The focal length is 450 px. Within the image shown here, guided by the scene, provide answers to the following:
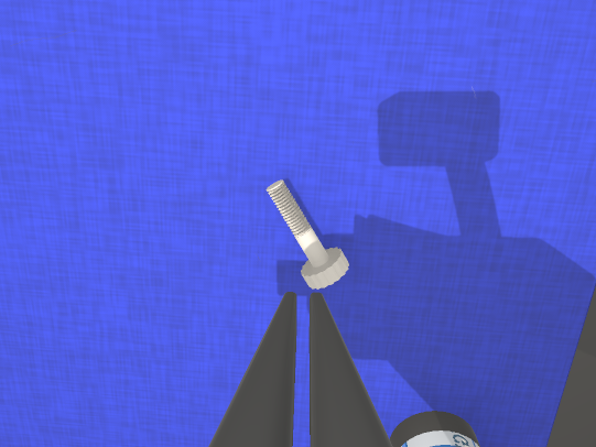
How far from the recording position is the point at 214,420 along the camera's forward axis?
291mm

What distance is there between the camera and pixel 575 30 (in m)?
0.199

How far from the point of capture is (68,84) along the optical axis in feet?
0.711

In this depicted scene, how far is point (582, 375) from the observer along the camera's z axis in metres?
1.183

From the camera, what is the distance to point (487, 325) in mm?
258

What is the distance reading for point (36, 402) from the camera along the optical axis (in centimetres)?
29.2

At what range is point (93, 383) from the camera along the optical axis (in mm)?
285

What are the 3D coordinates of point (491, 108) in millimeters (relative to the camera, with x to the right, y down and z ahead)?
(92, -55, 213)

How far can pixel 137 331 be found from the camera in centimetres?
26.9

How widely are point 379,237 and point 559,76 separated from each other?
0.373 feet

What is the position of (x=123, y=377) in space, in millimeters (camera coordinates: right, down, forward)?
(-106, 93, 282)

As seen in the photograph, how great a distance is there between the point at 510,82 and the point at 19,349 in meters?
0.310
